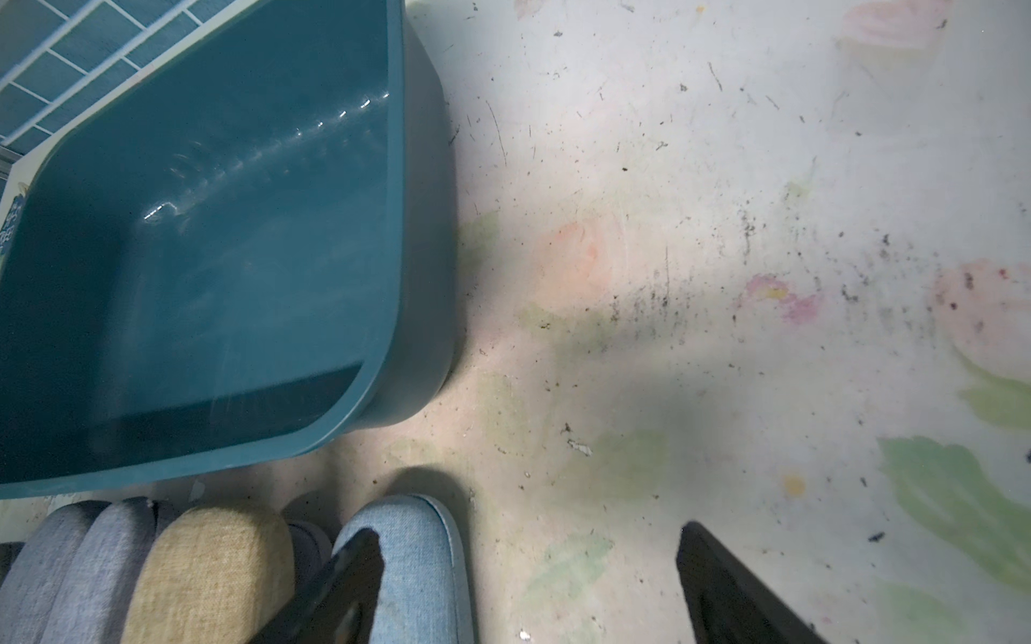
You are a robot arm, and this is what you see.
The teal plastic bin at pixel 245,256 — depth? 0.278 meters.
